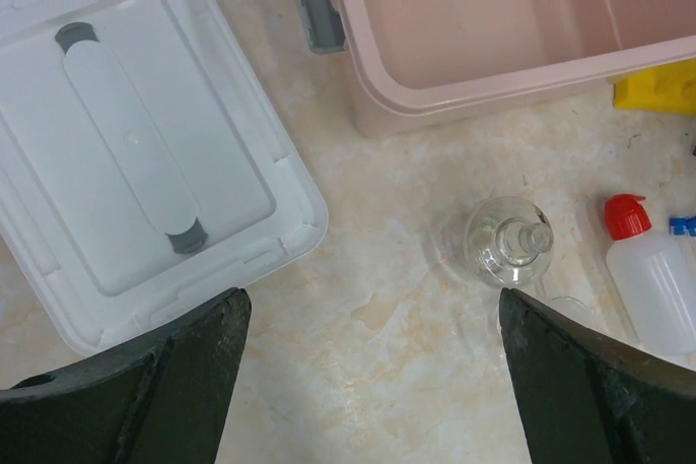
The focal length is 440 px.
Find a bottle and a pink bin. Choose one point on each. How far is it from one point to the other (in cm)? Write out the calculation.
Bottle: pixel (647, 264), depth ~ 38.4 cm
Pink bin: pixel (453, 60), depth ~ 40.6 cm
Offset across the image ~ 25.3 cm
Depth offset = 40.6 - 38.4 = 2.2 cm
Total distance = sqrt(offset across the image**2 + depth offset**2) = sqrt(25.3**2 + 2.2**2) = 25.4 cm
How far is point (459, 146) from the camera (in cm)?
40.5
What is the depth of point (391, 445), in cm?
37.6
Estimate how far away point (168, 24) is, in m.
0.358
